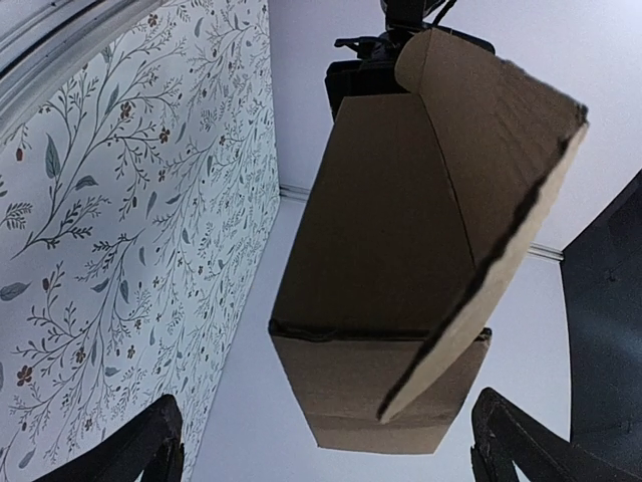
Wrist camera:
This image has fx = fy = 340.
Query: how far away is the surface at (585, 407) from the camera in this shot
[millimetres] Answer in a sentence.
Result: Looking through the camera, the surface at (585, 407) is about 2022 mm away.
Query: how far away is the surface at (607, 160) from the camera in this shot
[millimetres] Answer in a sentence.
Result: Looking through the camera, the surface at (607, 160) is about 666 mm away.
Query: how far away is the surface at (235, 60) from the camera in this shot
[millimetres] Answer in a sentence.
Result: Looking through the camera, the surface at (235, 60) is about 458 mm away.
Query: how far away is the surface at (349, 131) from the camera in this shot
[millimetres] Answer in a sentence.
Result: Looking through the camera, the surface at (349, 131) is about 143 mm away.
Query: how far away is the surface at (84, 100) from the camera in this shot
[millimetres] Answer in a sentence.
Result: Looking through the camera, the surface at (84, 100) is about 209 mm away.
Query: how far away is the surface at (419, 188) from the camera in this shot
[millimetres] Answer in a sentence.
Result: Looking through the camera, the surface at (419, 188) is about 104 mm away.
